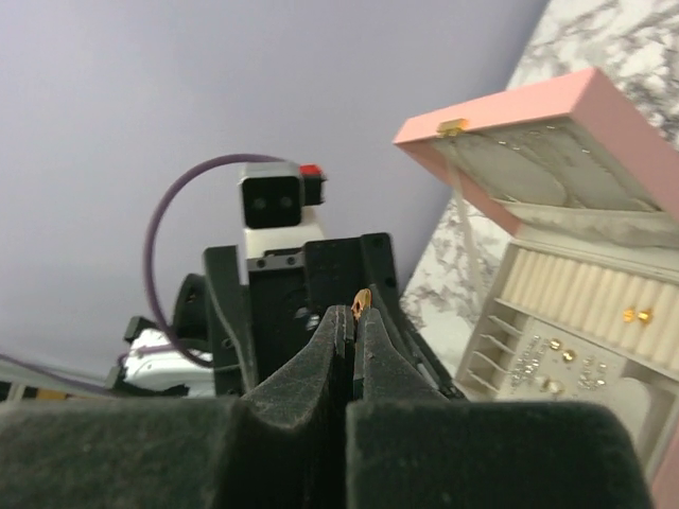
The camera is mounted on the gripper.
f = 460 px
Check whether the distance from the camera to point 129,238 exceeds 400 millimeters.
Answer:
yes
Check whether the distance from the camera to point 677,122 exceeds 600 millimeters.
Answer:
no
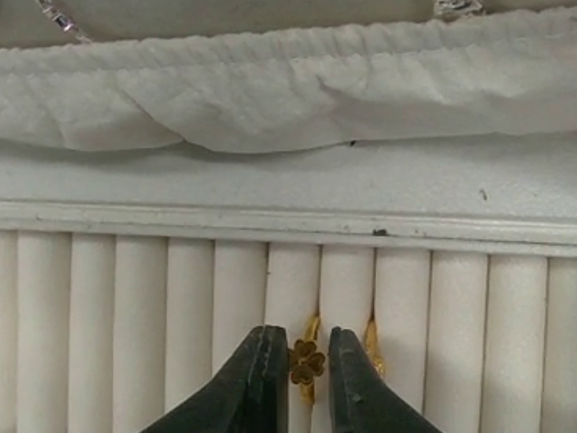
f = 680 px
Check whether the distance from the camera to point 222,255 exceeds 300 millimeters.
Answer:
no
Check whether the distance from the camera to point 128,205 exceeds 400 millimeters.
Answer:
no
